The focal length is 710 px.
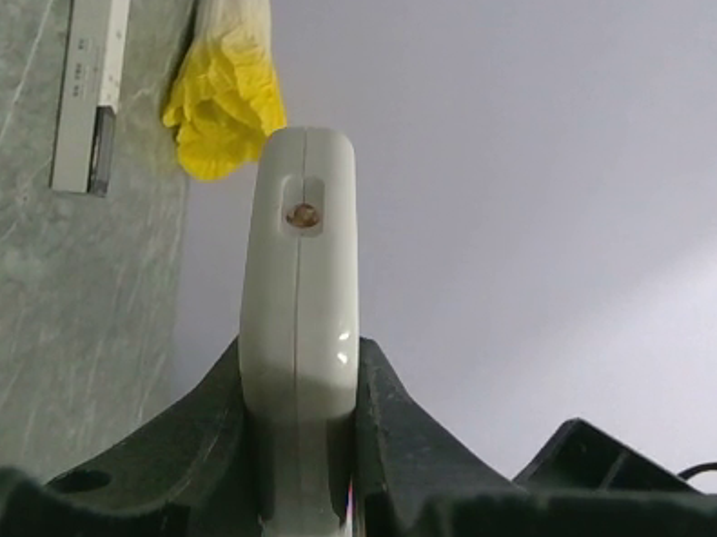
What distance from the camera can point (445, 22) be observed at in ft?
2.778

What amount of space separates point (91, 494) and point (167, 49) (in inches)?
24.25

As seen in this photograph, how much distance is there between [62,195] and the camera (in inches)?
16.64

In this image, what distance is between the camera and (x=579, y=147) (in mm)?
856

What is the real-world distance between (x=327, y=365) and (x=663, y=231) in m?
0.856

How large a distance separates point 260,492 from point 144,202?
53.1cm

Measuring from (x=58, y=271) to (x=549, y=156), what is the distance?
60.5 centimetres

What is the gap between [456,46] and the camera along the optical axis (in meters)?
0.847

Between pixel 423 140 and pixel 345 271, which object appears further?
pixel 423 140

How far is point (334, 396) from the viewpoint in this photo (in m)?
0.100

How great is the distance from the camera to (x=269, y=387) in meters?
0.099

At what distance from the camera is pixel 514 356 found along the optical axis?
0.851 meters

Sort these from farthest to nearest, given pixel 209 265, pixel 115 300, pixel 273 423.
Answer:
pixel 209 265 > pixel 115 300 > pixel 273 423

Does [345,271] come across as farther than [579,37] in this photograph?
No

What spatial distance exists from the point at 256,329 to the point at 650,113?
0.871m

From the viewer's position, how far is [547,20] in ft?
2.805

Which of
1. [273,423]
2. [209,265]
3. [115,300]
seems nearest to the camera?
[273,423]

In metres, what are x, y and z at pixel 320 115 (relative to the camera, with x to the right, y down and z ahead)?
(-0.045, -0.180, 0.833)

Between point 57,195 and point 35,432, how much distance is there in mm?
143

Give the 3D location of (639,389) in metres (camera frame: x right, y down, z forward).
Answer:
(0.341, 0.146, 0.868)

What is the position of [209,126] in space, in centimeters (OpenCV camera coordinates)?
(-14.5, -13.9, 68.9)

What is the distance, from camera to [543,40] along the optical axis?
85.4cm

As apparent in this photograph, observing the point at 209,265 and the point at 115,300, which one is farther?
the point at 209,265
